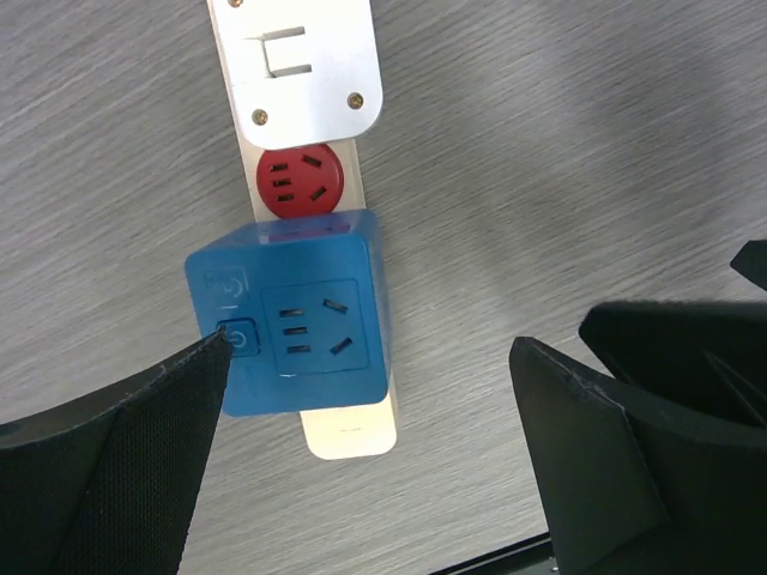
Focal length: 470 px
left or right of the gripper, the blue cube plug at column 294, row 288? Left
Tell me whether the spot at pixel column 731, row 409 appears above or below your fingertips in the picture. Below
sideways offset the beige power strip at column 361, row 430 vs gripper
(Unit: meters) 0.008 metres left
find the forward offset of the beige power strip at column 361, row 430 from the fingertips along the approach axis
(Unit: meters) 0.013 metres
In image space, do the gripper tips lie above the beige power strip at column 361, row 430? Yes
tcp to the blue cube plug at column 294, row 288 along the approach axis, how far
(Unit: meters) 0.013 metres
